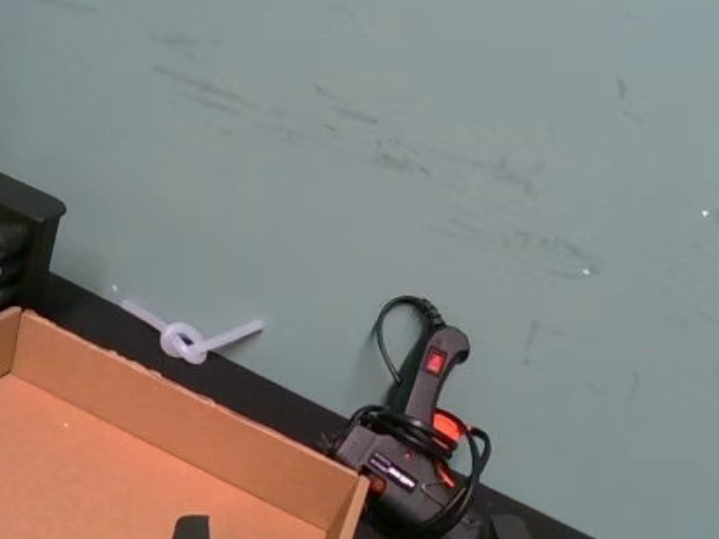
How far is the glue gun @ x=422, y=454 from me, looking through this camera (centimeters)? 35.4cm
Pixel x=286, y=420 — depth (centimeters)? 41.2cm
Pixel x=476, y=270 — depth (centimeters)? 38.9cm
Compute the depth of pixel x=340, y=191 in camera coordinates. Answer in centimeters. 39.5cm
Tell me the distance from the viewpoint to pixel x=14, y=417. Answer in centimeters. 32.9cm
Where along the depth axis is pixel x=56, y=406, counting from the camera (centimeters)? 34.8cm
Pixel x=301, y=422 is how far from the camera (centimeters)? 41.6cm
